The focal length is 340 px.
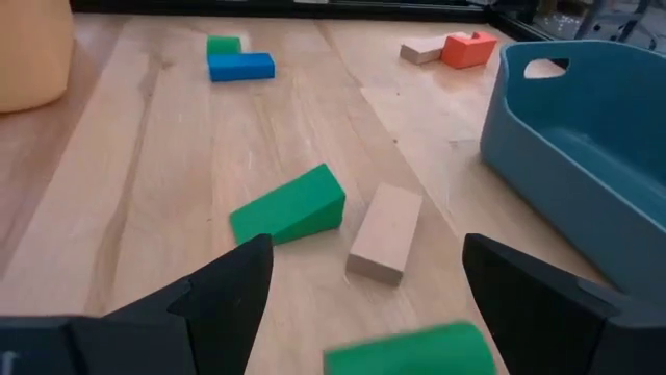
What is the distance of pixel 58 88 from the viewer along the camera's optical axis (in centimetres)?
25.5

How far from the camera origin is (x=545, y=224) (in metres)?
0.216

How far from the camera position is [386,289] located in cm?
17.1

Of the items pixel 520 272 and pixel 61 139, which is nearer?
pixel 520 272

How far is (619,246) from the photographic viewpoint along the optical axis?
0.562ft

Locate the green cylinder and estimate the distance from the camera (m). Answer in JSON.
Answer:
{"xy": [410, 352], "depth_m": 0.125}

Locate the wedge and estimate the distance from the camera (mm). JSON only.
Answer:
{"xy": [286, 218], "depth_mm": 183}

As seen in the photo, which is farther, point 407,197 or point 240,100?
point 240,100

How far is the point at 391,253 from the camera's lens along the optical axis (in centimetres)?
17.2

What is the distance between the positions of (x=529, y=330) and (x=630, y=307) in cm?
2.1

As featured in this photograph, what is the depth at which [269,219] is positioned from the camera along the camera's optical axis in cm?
18.5

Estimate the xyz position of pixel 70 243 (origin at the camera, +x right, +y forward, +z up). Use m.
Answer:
(-0.136, 0.172, -0.028)

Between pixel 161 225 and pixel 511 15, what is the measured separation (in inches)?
23.64

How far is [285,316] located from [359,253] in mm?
46

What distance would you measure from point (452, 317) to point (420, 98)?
0.226 meters

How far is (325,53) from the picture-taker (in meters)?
0.387

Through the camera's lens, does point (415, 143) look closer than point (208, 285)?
No

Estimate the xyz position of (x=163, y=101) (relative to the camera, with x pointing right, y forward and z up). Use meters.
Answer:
(-0.142, 0.279, 0.073)

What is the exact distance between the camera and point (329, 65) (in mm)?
365
